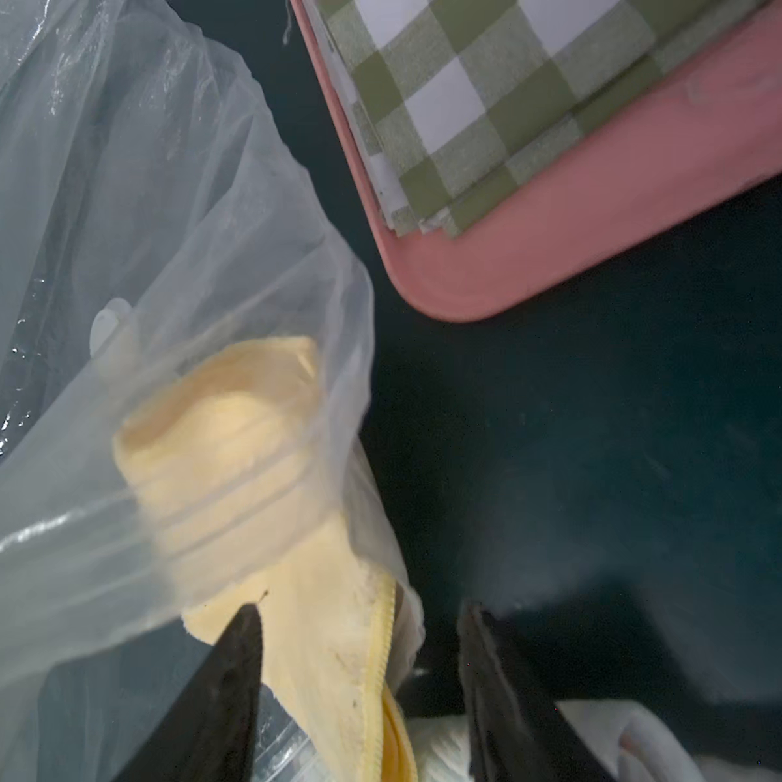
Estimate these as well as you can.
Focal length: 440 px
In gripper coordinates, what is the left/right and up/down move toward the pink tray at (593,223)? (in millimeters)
83mm to the right, 68mm up.
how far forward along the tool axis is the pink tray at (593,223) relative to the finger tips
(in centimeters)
9.2cm.
